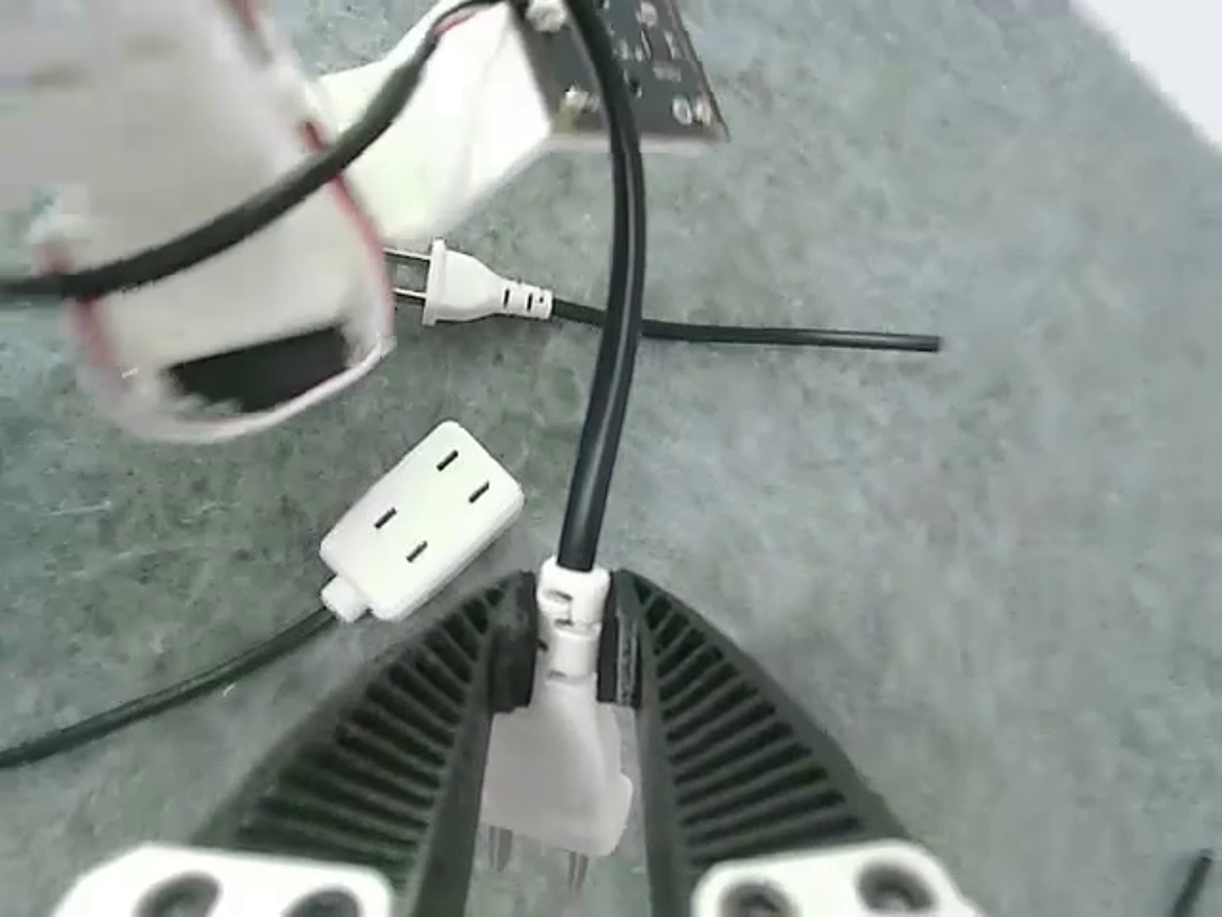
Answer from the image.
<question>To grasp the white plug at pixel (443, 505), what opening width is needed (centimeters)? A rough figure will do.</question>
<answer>Somewhere near 3 centimeters.</answer>
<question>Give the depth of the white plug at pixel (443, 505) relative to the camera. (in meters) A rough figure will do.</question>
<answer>Somewhere near 0.24 meters.</answer>
